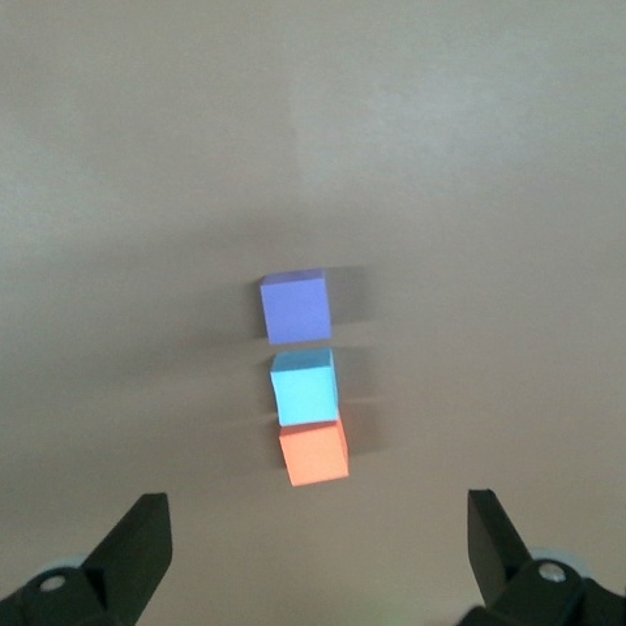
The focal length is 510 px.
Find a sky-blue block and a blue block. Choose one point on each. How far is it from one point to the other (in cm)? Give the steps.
Sky-blue block: at (304, 381), depth: about 50.7 cm
Blue block: at (295, 300), depth: about 48.3 cm
Offset across the image: about 8.1 cm
Depth offset = 50.7 - 48.3 = 2.4 cm
Straight-line distance = sqrt(offset across the image^2 + depth offset^2) = sqrt(8.1^2 + 2.4^2) = 8.4 cm
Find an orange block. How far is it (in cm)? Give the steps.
Pixel: (316, 453)
Opposite edges: (284, 457), (346, 445)
Size in pixels = sqrt((346 - 284)^2 + (457 - 445)^2) = 63 px
Actual size: about 6.6 cm
Depth = focal length * actual size / size in pixels = 510 * 6.6 / 63 = 53.4 cm
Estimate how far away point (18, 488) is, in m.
0.598
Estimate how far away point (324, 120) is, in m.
0.493
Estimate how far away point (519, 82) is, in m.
0.489
